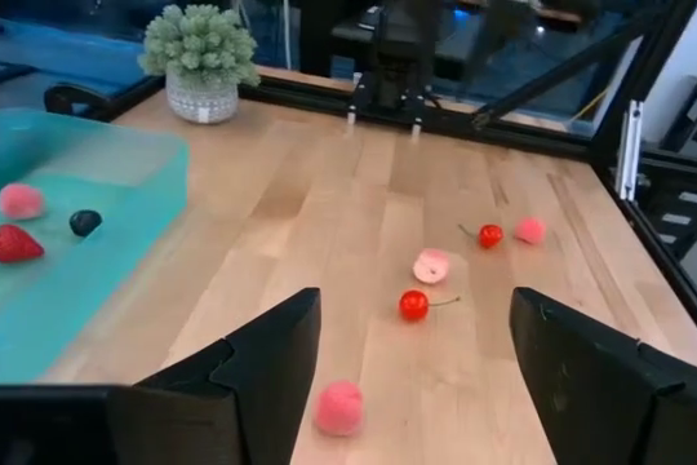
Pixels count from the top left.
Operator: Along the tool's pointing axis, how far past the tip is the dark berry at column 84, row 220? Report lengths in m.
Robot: 0.255 m
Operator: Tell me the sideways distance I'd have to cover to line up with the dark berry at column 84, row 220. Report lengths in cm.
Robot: left 27.2 cm
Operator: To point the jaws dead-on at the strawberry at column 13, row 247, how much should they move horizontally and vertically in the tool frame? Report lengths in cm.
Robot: left 30.2 cm / down 6.6 cm
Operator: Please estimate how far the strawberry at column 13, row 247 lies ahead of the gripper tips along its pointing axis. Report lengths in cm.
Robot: 21.1 cm
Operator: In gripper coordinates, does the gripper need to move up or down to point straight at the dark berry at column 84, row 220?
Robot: down
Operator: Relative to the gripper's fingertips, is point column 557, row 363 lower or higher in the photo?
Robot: lower
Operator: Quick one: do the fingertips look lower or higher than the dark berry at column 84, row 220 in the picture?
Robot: lower
